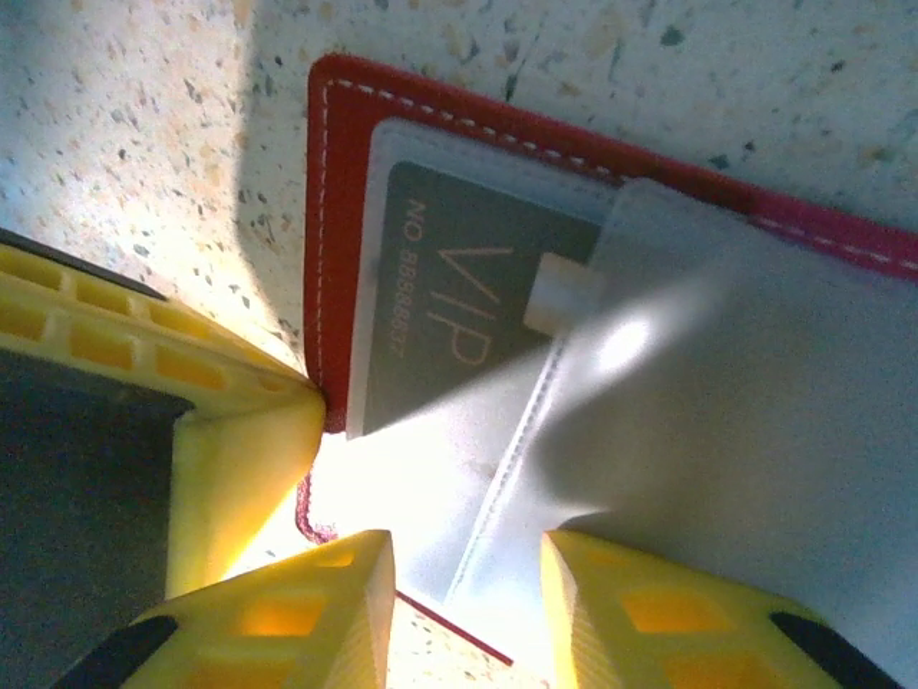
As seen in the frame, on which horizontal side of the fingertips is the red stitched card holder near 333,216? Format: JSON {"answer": "left"}
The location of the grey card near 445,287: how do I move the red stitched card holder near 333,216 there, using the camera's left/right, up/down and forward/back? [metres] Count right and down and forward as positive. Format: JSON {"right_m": 0.017, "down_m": 0.012, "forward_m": -0.007}
